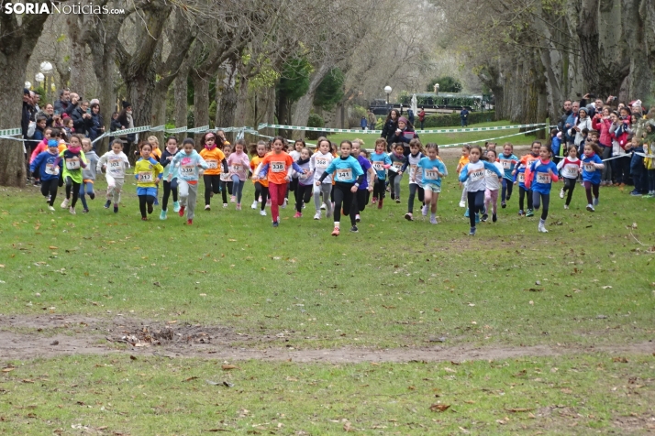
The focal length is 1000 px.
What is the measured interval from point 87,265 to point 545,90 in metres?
37.7

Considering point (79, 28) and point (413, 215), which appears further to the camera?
point (79, 28)

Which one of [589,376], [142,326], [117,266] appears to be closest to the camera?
[589,376]

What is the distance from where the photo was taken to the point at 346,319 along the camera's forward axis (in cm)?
1202

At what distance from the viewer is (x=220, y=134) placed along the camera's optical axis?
24156mm

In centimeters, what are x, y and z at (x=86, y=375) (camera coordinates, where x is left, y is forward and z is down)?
(211, 877, 138)

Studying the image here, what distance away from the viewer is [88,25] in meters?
29.5

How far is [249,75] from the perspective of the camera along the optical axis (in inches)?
1510

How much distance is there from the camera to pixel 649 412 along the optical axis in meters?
7.70

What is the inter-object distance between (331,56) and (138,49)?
52.2 ft

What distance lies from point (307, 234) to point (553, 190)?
421 inches

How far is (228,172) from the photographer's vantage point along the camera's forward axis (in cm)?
2314

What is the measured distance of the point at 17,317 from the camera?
37.3ft

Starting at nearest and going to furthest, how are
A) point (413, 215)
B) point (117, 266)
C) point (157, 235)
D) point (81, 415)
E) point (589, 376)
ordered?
point (81, 415)
point (589, 376)
point (117, 266)
point (157, 235)
point (413, 215)

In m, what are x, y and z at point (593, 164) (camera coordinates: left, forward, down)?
(-5.88, 22.14, -1.19)

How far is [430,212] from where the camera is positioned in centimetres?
2250

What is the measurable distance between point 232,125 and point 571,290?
87.0 ft

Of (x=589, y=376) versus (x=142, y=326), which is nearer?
(x=589, y=376)

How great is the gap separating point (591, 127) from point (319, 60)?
2289 cm

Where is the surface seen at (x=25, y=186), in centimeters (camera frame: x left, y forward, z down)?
(707, 2336, -74)

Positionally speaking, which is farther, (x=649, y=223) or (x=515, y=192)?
(x=515, y=192)

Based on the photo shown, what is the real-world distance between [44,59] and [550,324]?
5393cm

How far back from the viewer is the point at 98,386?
8398mm
